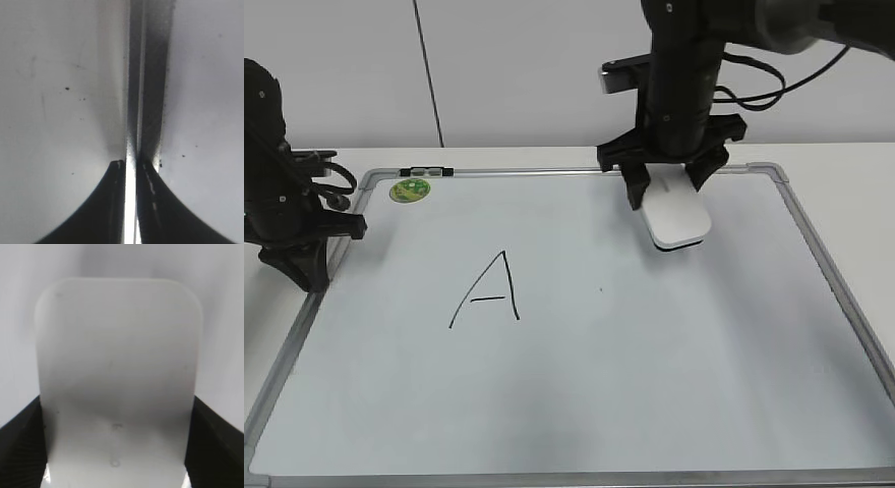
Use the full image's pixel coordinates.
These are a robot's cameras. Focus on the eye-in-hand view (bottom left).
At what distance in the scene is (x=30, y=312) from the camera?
197 millimetres

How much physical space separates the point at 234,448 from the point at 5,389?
0.187 m

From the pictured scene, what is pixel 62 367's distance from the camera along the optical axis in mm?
95

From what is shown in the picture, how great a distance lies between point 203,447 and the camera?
90 mm

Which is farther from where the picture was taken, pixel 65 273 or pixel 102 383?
pixel 65 273

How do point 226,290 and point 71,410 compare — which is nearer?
point 71,410

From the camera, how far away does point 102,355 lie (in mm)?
93

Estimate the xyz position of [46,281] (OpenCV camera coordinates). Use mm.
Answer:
(-59, -66, 193)

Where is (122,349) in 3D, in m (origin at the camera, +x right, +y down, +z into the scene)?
(0.000, -0.006, 0.093)

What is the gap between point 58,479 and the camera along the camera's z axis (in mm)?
111

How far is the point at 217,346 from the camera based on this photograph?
0.715 feet

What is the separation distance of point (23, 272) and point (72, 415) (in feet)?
0.458

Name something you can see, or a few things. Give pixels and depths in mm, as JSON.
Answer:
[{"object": "eraser", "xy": [117, 360], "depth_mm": 94}]

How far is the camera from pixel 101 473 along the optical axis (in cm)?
11.0

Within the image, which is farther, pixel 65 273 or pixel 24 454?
pixel 65 273

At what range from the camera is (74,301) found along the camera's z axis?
8.8 centimetres

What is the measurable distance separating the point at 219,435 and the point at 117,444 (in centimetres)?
4.1

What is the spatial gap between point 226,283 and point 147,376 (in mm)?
151
